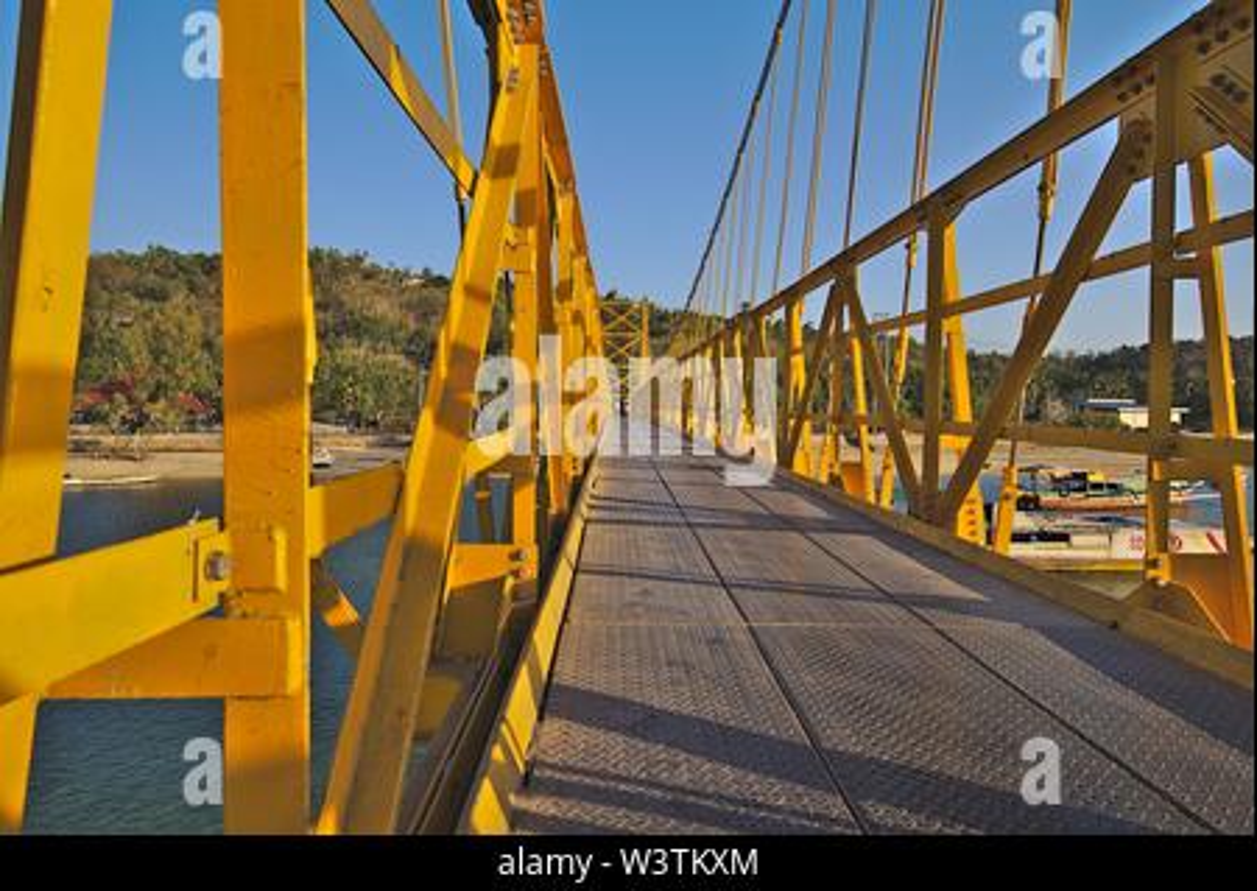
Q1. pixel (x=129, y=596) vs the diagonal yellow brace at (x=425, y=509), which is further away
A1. the diagonal yellow brace at (x=425, y=509)

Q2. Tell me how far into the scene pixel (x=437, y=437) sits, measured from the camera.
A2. 2.68 metres

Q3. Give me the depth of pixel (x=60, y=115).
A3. 1.82 metres

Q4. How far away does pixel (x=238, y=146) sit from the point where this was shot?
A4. 2.05 metres

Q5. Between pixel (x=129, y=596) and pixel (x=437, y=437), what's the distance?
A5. 0.91 metres

